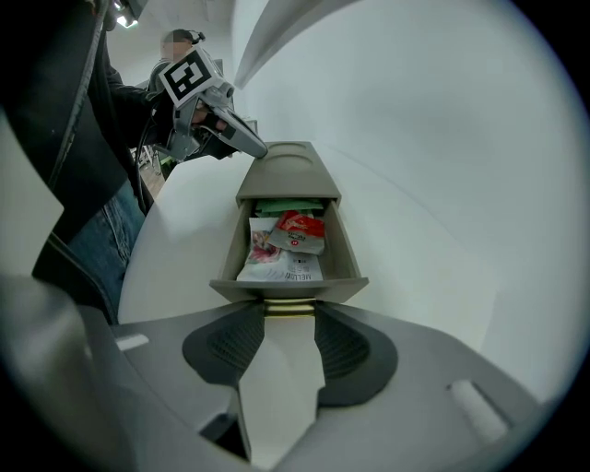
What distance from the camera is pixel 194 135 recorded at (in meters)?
0.164

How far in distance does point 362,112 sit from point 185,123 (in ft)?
1.519

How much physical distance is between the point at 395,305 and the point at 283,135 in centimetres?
116.0

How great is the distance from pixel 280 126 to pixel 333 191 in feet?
3.613

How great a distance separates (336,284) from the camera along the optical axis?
10.1cm

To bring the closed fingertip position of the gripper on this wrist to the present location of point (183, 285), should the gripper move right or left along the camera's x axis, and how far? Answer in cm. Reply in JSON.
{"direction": "left", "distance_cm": 12.9}

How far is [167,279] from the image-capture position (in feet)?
0.472

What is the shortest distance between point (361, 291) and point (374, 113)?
457mm

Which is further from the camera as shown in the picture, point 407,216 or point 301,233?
point 407,216

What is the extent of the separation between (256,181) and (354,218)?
169 millimetres

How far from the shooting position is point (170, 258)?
0.542ft

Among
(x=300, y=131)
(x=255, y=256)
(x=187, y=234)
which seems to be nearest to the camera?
(x=255, y=256)

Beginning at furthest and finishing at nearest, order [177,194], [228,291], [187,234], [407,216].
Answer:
1. [177,194]
2. [407,216]
3. [187,234]
4. [228,291]

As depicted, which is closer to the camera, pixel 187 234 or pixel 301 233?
pixel 301 233

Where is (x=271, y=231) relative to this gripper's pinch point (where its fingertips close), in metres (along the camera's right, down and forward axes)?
(-0.016, -0.053, 0.043)

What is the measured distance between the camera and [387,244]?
0.191 meters

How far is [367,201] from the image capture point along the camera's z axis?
0.265m

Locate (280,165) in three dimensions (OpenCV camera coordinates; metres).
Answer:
(-0.019, -0.106, 0.208)

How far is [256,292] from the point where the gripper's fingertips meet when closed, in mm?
22

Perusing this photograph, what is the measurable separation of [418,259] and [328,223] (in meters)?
0.162

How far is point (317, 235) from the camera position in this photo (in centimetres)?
15.2

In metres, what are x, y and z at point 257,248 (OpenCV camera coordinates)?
(-0.037, 0.017, 0.143)

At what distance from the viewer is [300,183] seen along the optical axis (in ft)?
0.552

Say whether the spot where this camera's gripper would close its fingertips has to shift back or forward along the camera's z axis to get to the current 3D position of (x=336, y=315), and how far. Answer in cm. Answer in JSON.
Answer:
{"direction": "back", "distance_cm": 2.5}

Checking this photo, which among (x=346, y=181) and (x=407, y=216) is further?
(x=346, y=181)

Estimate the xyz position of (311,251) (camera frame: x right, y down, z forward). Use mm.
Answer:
(19, 20, 143)

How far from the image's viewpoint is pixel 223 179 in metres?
0.317
